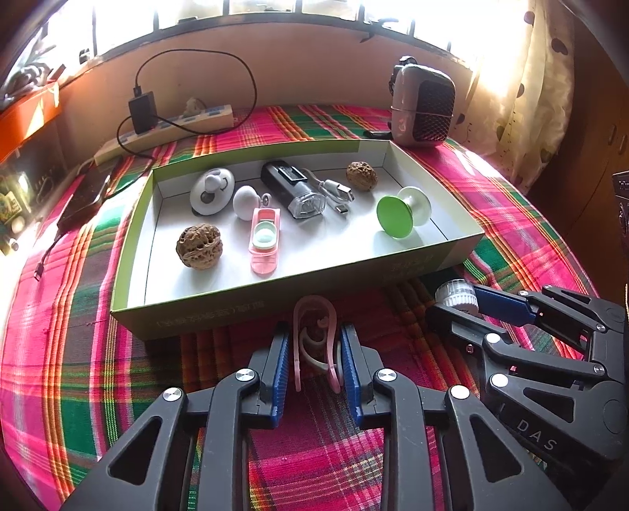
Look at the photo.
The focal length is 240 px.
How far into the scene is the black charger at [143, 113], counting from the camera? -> 25.5 cm
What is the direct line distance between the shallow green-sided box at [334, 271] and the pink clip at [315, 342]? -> 3.7 cm
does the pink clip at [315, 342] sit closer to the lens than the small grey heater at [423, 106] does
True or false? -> true
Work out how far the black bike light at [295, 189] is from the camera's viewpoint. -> 17.5 cm
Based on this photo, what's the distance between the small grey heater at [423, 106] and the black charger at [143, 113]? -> 42.3 cm
